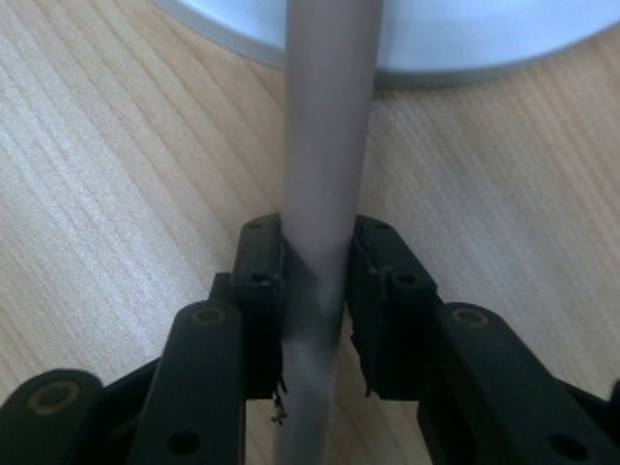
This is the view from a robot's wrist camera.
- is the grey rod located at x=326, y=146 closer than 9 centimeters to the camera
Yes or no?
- yes
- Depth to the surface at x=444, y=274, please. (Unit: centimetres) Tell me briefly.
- 12.1 centimeters from the camera.
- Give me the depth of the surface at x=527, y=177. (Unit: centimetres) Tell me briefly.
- Roughly 12.2 centimeters from the viewpoint.
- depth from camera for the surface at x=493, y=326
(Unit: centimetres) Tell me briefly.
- The camera is 6.9 centimeters from the surface at x=493, y=326.
